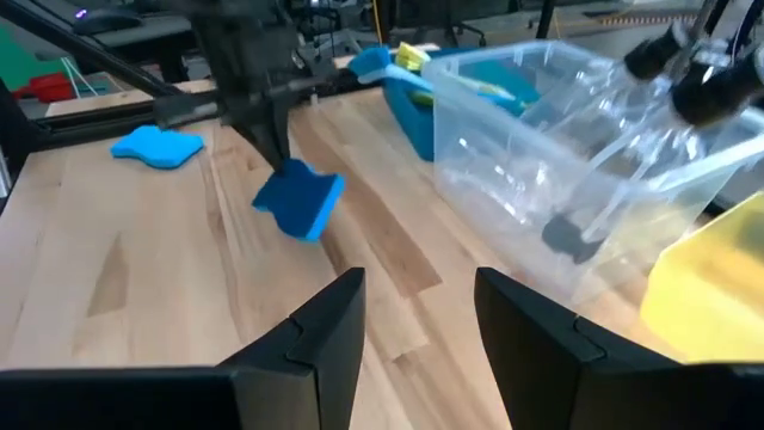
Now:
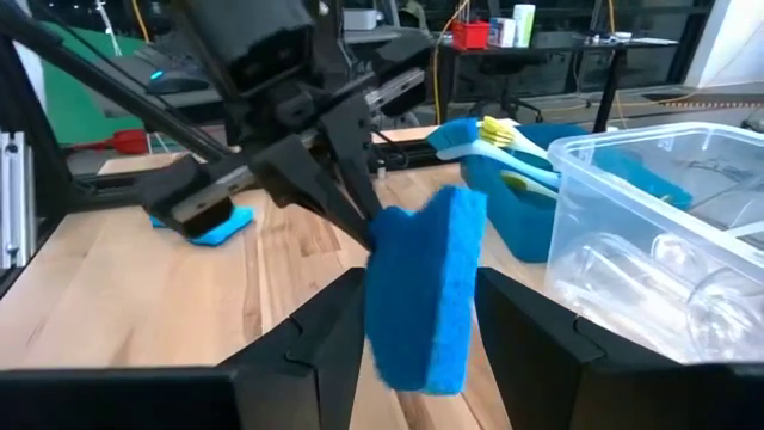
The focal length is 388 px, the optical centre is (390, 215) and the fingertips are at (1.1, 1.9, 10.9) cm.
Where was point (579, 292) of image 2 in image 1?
[461, 176]
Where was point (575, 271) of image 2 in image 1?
[456, 160]
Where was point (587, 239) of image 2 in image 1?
[458, 135]
